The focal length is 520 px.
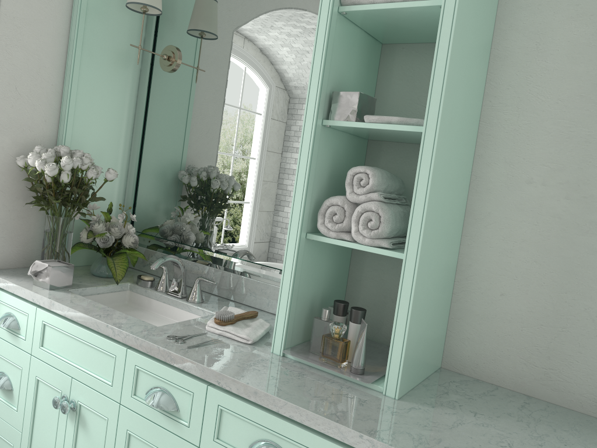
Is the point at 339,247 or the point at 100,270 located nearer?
the point at 339,247

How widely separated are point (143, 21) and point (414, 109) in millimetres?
1505

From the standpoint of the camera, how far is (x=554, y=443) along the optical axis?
1478mm

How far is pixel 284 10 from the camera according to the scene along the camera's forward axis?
2451 mm

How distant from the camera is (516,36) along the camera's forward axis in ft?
6.19

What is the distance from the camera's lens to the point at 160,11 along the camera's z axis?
107 inches

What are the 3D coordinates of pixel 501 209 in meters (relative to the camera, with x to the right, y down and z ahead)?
(0.74, 0.03, 1.90)

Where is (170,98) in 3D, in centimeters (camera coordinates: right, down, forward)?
(-71, -57, 285)

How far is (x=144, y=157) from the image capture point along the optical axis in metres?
2.95

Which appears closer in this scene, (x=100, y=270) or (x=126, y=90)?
(x=100, y=270)

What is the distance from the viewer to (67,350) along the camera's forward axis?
2.11m

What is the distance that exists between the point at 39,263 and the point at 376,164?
156 cm

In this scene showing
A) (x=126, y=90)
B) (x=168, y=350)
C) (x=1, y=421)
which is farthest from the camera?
(x=126, y=90)

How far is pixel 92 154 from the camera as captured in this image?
9.18 feet

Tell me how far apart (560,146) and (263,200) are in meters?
1.29

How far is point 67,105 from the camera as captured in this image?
2.63 meters

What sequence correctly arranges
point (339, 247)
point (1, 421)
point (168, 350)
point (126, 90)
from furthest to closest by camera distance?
point (126, 90) → point (1, 421) → point (339, 247) → point (168, 350)

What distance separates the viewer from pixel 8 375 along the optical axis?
7.67ft

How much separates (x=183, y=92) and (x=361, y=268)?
4.54 ft

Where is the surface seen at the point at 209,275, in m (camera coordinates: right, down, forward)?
(-0.45, 0.37, 2.63)

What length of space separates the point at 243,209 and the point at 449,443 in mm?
1475

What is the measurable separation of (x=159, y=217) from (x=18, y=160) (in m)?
0.75
